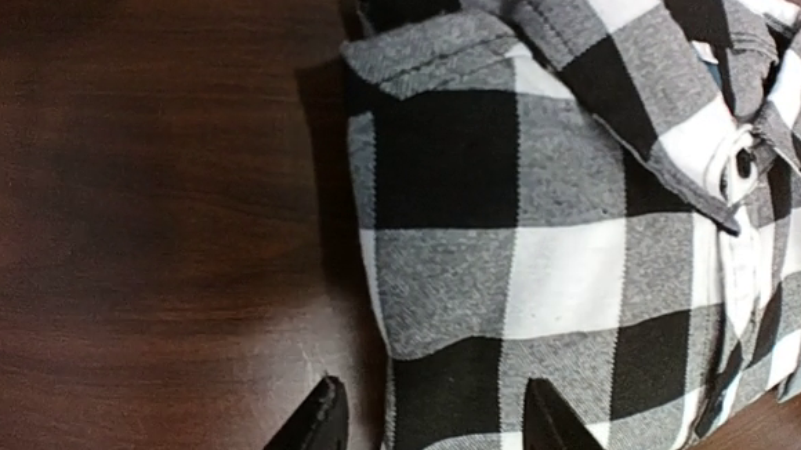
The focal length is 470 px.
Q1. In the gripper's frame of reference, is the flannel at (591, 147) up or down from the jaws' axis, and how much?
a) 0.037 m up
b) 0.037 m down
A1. a) 0.037 m up

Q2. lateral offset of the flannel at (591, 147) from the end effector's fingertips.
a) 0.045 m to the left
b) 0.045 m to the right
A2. b) 0.045 m to the right

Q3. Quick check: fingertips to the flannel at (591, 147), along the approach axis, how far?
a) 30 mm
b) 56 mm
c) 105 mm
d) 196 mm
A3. b) 56 mm

